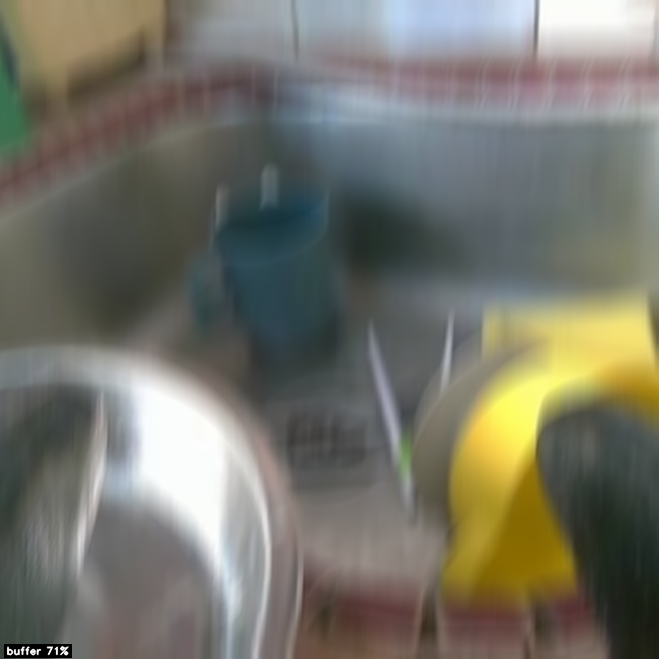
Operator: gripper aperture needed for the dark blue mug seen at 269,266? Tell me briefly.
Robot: The dark blue mug seen at 269,266: about 4.0 inches.
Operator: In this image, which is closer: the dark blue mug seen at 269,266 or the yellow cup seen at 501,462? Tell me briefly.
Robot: the yellow cup
